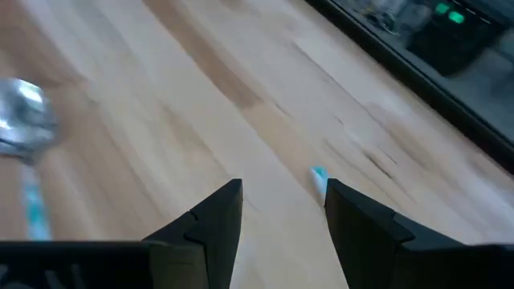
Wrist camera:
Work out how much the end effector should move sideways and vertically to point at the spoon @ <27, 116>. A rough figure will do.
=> left by 158 millimetres / up by 15 millimetres
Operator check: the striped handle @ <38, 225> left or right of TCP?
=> left
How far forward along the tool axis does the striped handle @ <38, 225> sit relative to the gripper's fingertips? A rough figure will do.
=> roughly 22 millimetres
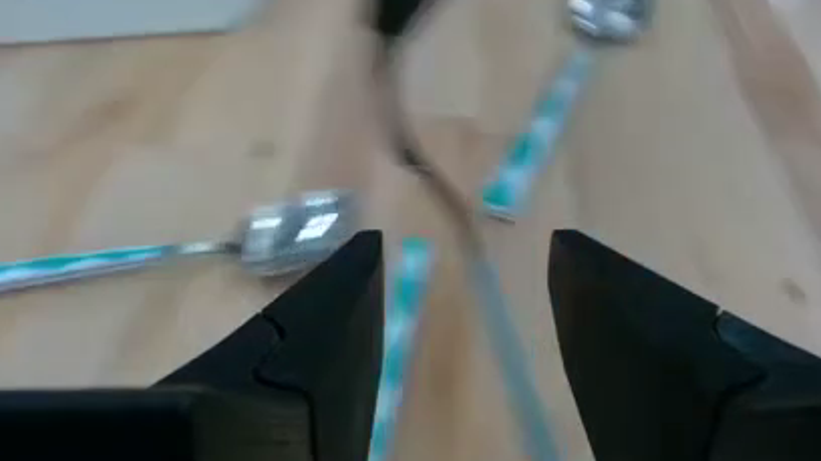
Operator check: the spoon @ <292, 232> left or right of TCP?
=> left
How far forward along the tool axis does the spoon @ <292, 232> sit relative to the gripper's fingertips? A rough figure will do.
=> roughly 138 millimetres
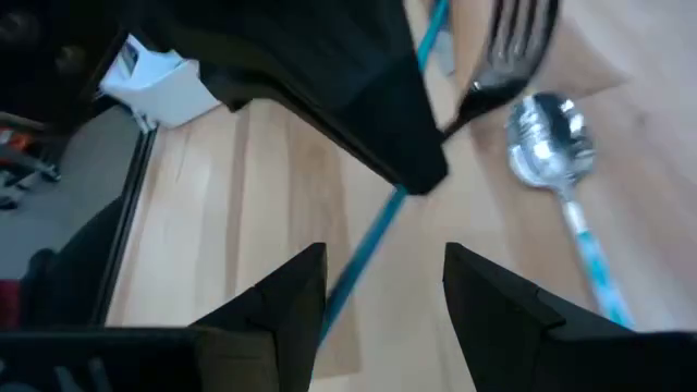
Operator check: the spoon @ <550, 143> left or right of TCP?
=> right
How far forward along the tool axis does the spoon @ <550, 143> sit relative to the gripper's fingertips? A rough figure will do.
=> roughly 74 millimetres
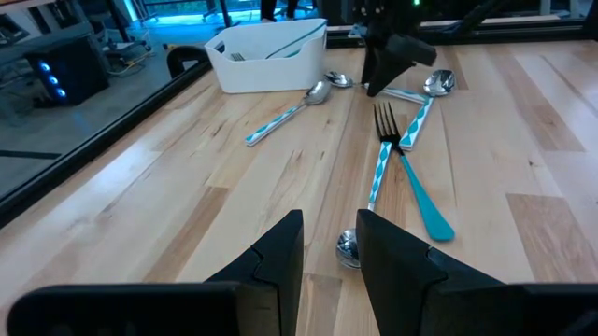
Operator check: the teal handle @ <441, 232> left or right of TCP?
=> right
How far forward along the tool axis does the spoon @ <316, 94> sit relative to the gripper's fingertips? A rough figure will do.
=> roughly 371 millimetres
